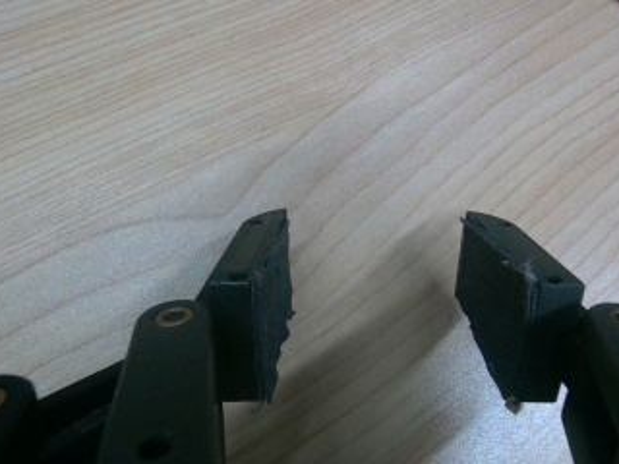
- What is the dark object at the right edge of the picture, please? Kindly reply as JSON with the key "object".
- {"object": "gripper finger"}
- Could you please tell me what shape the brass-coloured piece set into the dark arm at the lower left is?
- It is a round ring.
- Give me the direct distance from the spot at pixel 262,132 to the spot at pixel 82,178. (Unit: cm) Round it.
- 5 centimetres
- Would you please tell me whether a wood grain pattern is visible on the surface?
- Yes, a wood grain pattern is visible on the surface.
